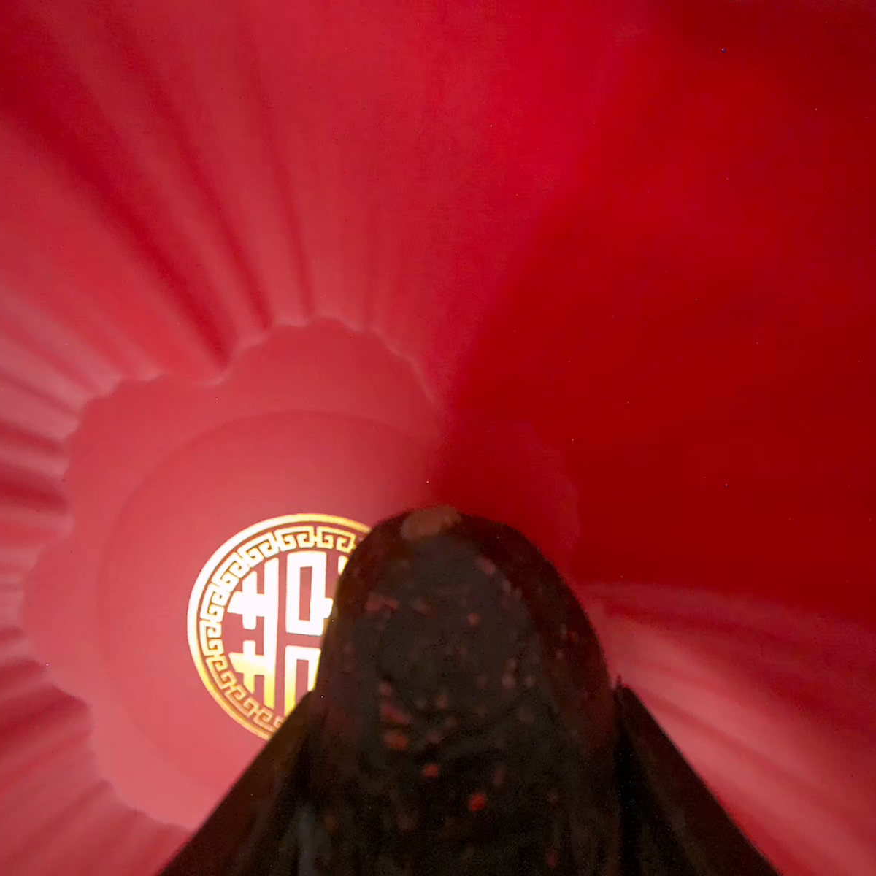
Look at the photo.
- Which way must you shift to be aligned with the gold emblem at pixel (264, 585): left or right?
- left
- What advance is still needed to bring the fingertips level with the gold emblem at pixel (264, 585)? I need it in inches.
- 0.9 inches
